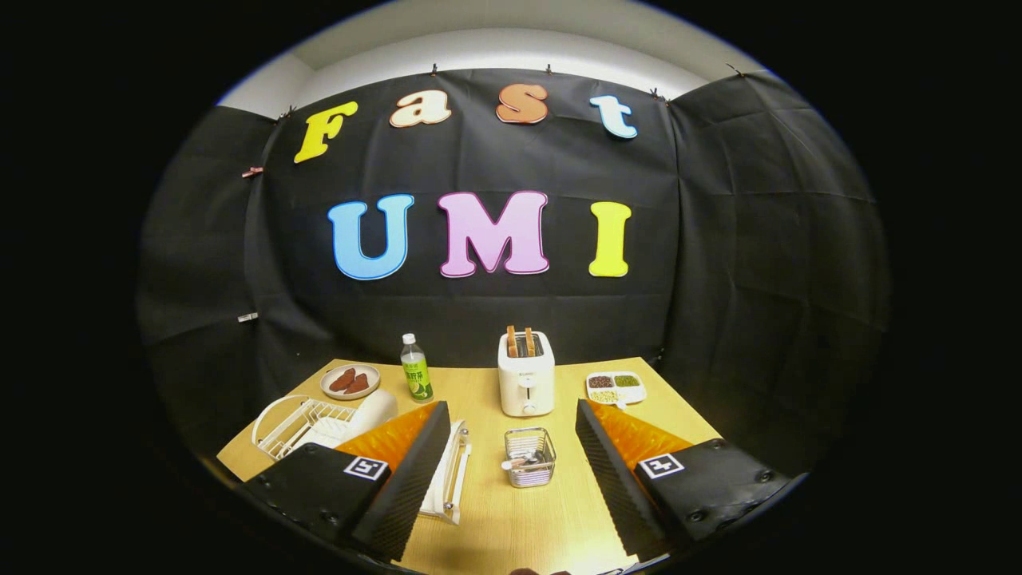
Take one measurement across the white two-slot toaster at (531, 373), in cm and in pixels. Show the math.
Physical size: about 11.4 cm
Opposite edges: (498, 375), (553, 372)
Apparent size = sqrt((553 - 498)^2 + (375 - 372)^2) = 55 px
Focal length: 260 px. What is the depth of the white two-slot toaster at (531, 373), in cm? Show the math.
Distance = focal length * physical size / apparent size = 260 * 11.4 / 55 = 53.9 cm
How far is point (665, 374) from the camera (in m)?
1.011
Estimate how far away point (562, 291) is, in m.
0.869
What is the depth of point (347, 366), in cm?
68.7
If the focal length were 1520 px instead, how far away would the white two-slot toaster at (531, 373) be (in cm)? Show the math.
Distance = focal length * physical size / apparent size = 1520 * 11.4 / 55 = 315.1 cm
